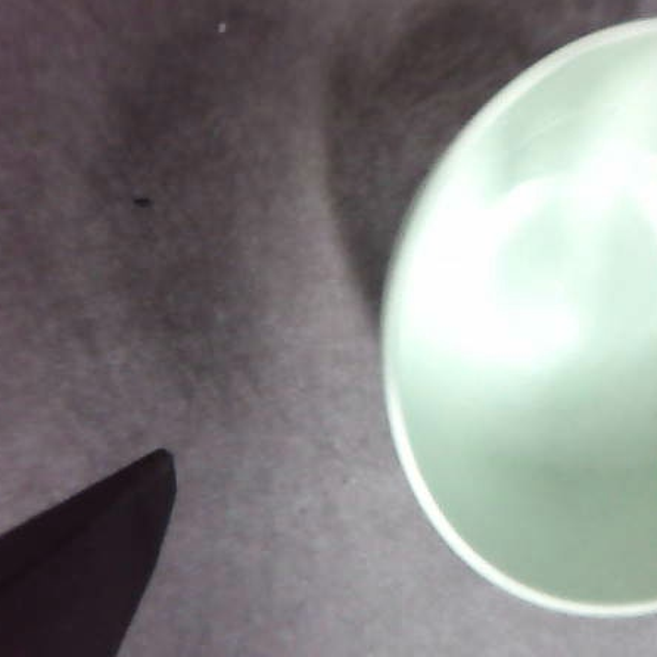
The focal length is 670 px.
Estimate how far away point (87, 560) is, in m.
0.096
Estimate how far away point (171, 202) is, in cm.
16.7
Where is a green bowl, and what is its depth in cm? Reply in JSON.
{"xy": [638, 265], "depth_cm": 20.3}
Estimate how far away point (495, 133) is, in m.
0.145
